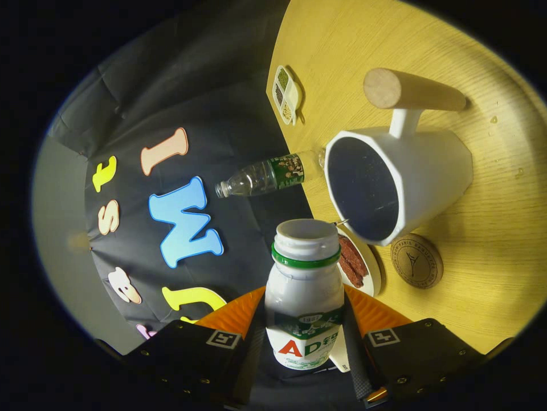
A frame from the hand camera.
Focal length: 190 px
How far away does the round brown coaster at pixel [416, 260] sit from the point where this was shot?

0.180m

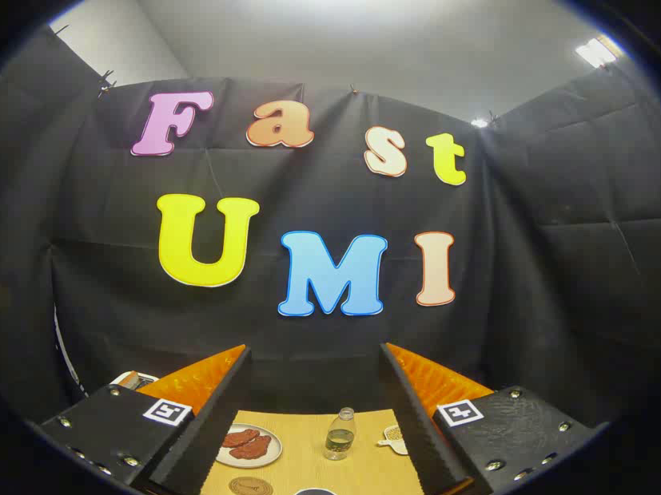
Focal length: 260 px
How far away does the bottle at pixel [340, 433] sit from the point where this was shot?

0.422m

